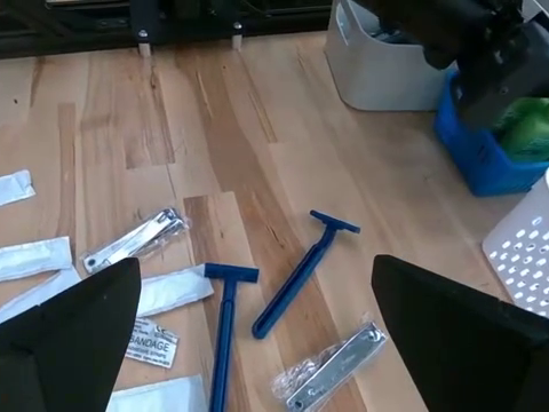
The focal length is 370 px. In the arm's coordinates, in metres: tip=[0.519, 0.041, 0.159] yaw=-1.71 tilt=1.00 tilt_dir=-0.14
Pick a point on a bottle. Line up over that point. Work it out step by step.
Bottle: at (547, 131)
Spot straight below the gripper: (243, 384)
Gap right in the picture ≈ 0.223 m
Gap up in the picture ≈ 0.155 m
Picture right, in the arm's axes = (cos(yaw), sin(yaw)) = (cos(-1.71), sin(-1.71)) = (-0.139, -0.990)
Picture up, in the arm's axes = (-sin(yaw), cos(yaw)) = (0.990, -0.139)
Move = gap right · picture right + gap up · picture up = 0.223 · (-0.139, -0.990) + 0.155 · (0.990, -0.139) = (0.122, -0.242) m
New position = tip + move = (0.519, 0.041) + (0.122, -0.242) = (0.641, -0.201) m
Distance to move = √(0.122² + (-0.242)²) = 0.271 m
Already lined up (within 0.02 m)? 0.271 ≥ 0.02, so no
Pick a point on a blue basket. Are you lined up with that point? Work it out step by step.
Blue basket: at (496, 176)
Spot straight below the gripper: (243, 384)
Gap right in the picture ≈ 0.207 m
Gap up in the picture ≈ 0.148 m
Picture right, in the arm's axes = (cos(yaw), sin(yaw)) = (cos(-1.71), sin(-1.71)) = (-0.139, -0.990)
Picture up, in the arm's axes = (-sin(yaw), cos(yaw)) = (0.990, -0.139)
Move = gap right · picture right + gap up · picture up = 0.207 · (-0.139, -0.990) + 0.148 · (0.990, -0.139) = (0.118, -0.226) m
New position = tip + move = (0.519, 0.041) + (0.118, -0.226) = (0.637, -0.185) m
Distance to move = √(0.118² + (-0.226)²) = 0.255 m
Lined up (within 0.02 m)? 0.255 ≥ 0.02, so no
